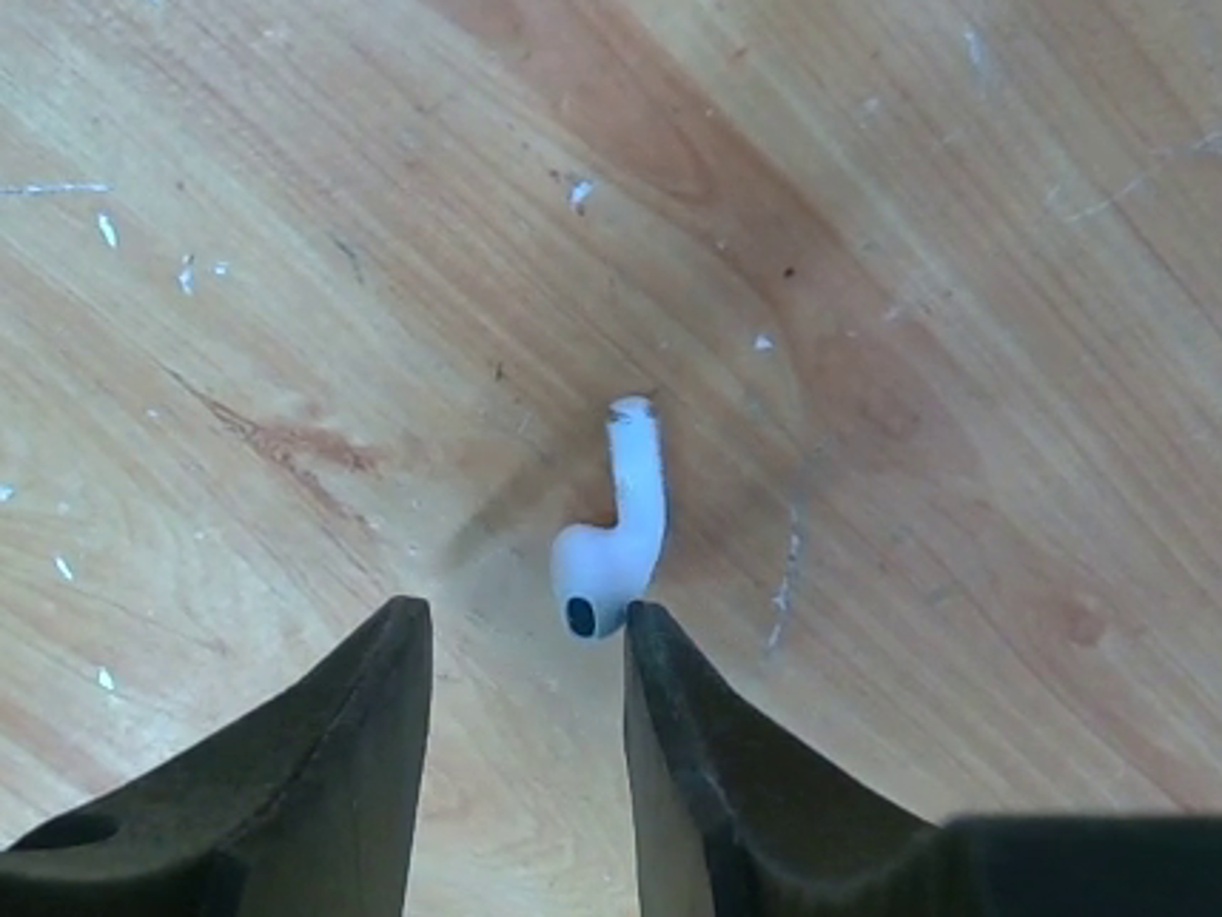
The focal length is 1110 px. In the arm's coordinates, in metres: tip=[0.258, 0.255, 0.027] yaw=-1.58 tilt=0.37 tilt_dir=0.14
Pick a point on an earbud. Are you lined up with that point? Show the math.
Earbud: at (639, 516)
Spot straight below the gripper: (533, 581)
Gap right in the picture ≈ 0.016 m
Gap up in the picture ≈ 0.012 m
Picture right, in the arm's axes = (cos(yaw), sin(yaw)) = (cos(-1.58), sin(-1.58)) = (-0.009, -1.000)
Picture up, in the arm's axes = (-sin(yaw), cos(yaw)) = (1.000, -0.009)
Move = gap right × picture right + gap up × picture up = 0.016 × (-0.009, -1.000) + 0.012 × (1.000, -0.009) = (0.012, -0.016) m
New position = tip + move = (0.258, 0.255) + (0.012, -0.016) = (0.270, 0.239) m
Distance to move = √(0.012² + (-0.016)²) = 0.02000 m
Lined up (within 0.02 m)? 0.02000 ≥ 0.02, so no
